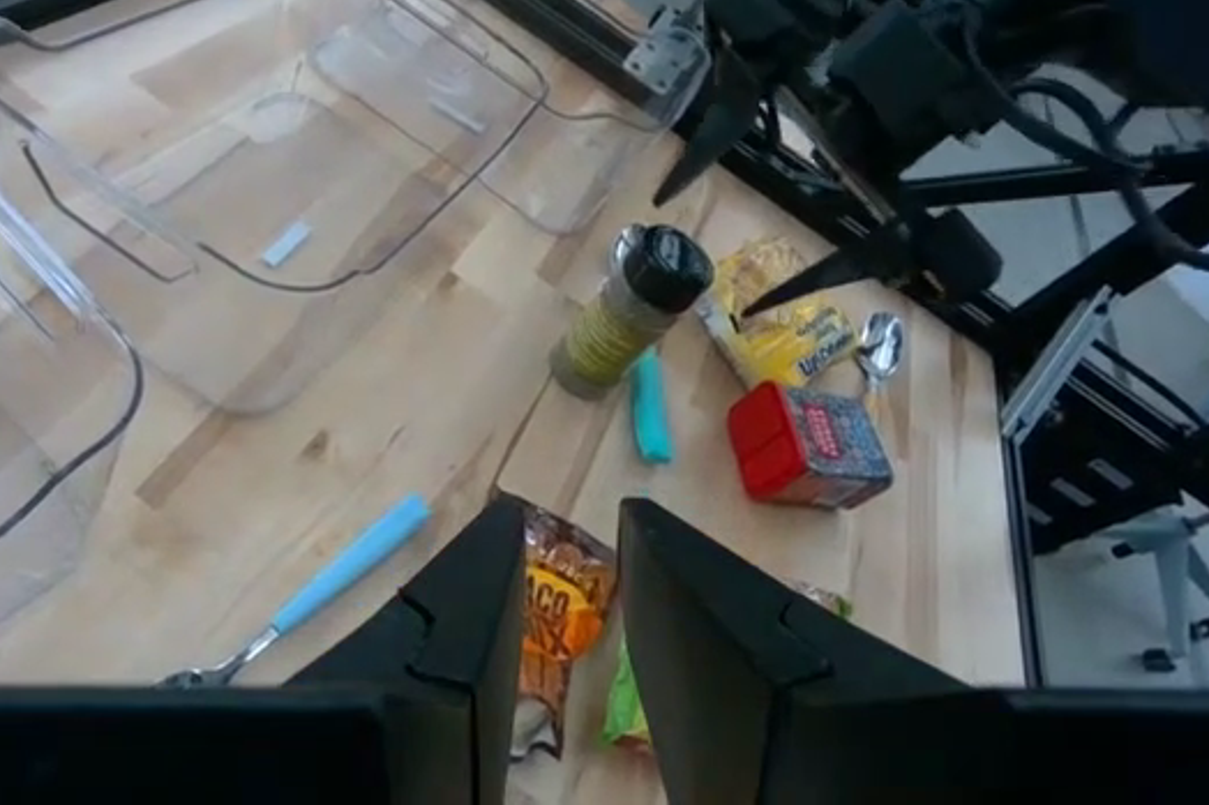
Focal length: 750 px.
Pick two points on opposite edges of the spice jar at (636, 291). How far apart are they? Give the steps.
True size ~ 11.1 cm
Opposite edges: (559, 381), (686, 235)
Apparent size = sqrt((686 - 559)**2 + (381 - 235)**2) = 194 px
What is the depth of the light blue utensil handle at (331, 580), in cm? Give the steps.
True size ~ 8.5 cm
Opposite edges: (273, 629), (424, 503)
Apparent size = sqrt((424 - 273)**2 + (629 - 503)**2) = 197 px
Distance = focal length * true size / apparent size = 750 * 8.5 / 197 = 32.4 cm
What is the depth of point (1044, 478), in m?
0.757
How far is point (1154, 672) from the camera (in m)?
1.974
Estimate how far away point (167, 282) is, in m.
0.371
